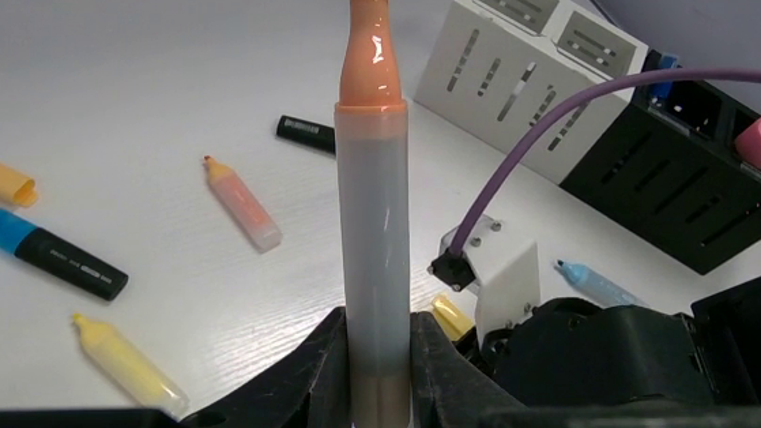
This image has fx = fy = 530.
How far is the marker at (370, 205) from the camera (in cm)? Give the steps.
True size ~ 1.3 cm
Opposite edges: (339, 206), (407, 205)
Size in pixels = sqrt((407 - 339)**2 + (206 - 205)**2) = 68 px
Distance = focal length * true size / size in pixels = 530 * 1.3 / 68 = 10.1 cm
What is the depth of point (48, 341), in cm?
36.2
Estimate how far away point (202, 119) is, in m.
0.491
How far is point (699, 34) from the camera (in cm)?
75.8
